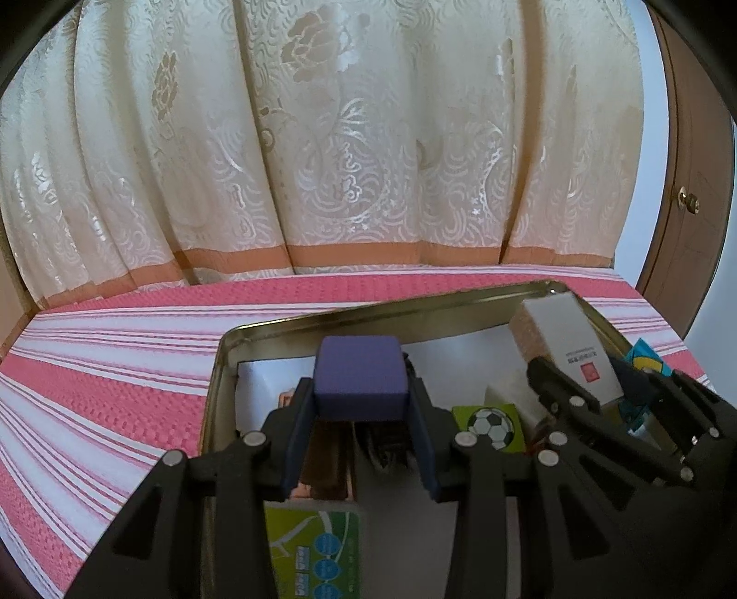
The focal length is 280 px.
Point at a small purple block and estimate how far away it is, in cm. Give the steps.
Position in the image: (362, 383)
Edge pixels: (313, 378), (407, 378)
Apparent size = 407 − 313 = 94 px
Real size ≈ 3.8 cm
Depth = focal length × real size / apparent size = 280 × 3.8 / 94 = 11.3 cm
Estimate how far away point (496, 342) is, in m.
0.217
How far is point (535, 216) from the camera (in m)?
0.287
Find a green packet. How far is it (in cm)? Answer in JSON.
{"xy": [313, 537], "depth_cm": 8.0}
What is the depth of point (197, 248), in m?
0.313
